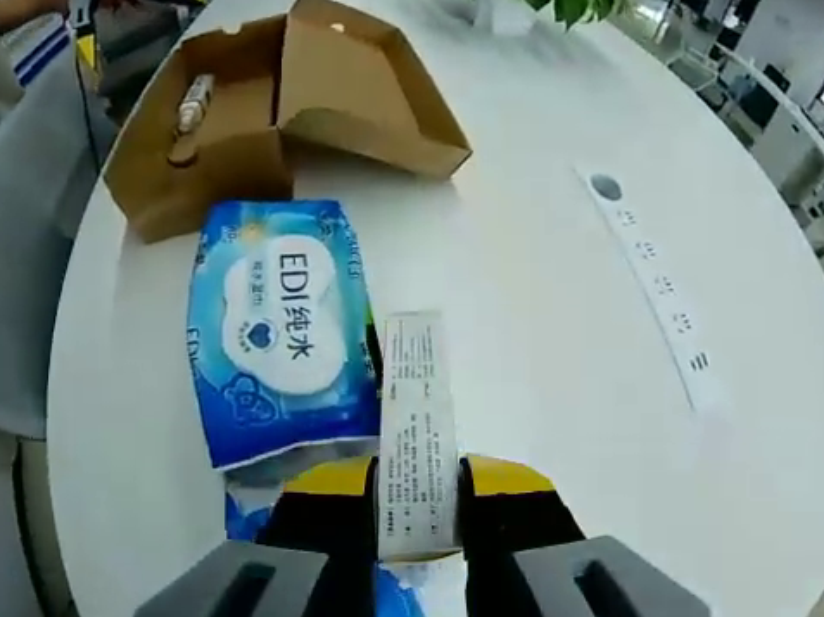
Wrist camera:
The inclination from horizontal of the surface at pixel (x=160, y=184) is 89 degrees.
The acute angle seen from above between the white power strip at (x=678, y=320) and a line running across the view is 76 degrees.
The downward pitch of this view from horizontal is 64 degrees.
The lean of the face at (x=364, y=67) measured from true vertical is 59 degrees.
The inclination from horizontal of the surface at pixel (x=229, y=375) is 9 degrees.
